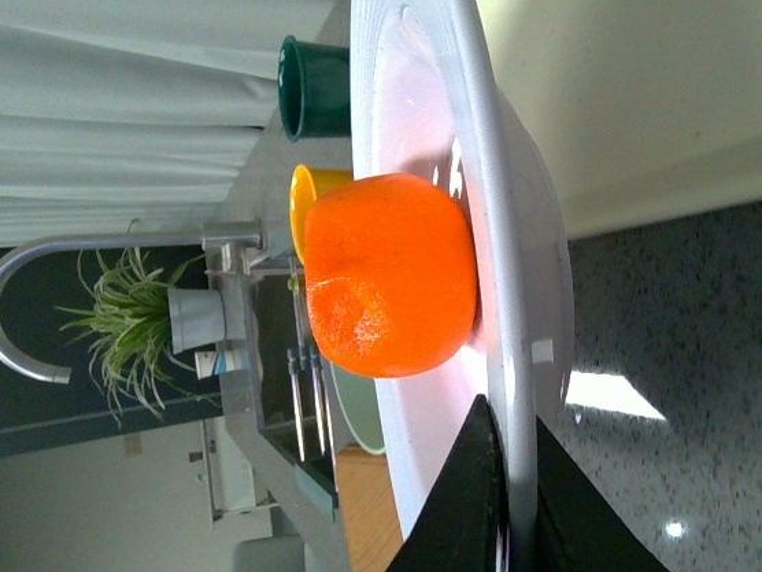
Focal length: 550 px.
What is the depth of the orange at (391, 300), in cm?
14.8
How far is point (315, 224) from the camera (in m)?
0.14
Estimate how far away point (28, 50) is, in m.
0.54
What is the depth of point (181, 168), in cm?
100.9
